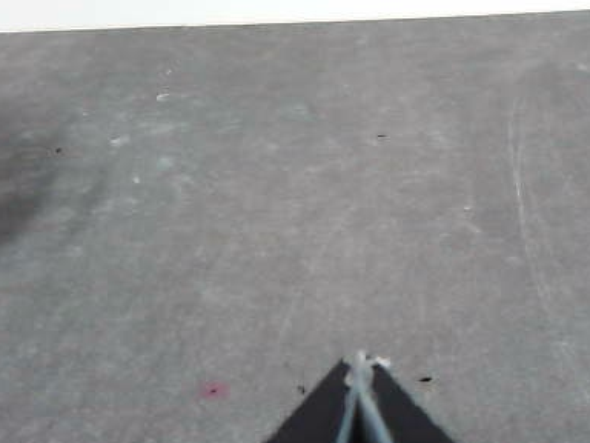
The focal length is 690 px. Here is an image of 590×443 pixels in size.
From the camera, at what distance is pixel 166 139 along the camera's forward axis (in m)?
0.51

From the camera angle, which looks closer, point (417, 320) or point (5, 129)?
point (417, 320)

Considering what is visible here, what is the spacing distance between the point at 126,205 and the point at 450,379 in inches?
9.15

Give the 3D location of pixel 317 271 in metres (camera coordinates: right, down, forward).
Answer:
(0.012, 0.026, 0.360)

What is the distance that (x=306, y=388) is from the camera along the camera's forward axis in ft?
0.95

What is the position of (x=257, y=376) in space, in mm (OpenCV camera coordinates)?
(-16, 67, 299)

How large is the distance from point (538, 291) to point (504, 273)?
0.02m

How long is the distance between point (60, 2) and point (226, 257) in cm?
45.7

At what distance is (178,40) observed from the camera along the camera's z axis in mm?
700

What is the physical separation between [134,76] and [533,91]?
0.34m

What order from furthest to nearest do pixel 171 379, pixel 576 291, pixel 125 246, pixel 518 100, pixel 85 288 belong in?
pixel 518 100
pixel 125 246
pixel 85 288
pixel 576 291
pixel 171 379

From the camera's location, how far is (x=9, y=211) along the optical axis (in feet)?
1.42

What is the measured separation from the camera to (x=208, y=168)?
1.528 ft

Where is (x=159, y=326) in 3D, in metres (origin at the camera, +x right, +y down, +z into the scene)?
(-0.063, 0.049, 0.331)

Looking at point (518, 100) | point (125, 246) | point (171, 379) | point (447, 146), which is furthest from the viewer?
point (518, 100)

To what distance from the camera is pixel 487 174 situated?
0.43 metres

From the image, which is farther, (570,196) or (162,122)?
(162,122)

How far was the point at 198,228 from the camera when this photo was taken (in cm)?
40.3

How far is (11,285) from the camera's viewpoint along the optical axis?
369 mm

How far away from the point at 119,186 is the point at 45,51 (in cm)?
29.8

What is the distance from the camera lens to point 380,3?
27.99 inches

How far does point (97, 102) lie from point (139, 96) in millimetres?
32

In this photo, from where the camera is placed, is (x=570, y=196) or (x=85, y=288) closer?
(x=85, y=288)
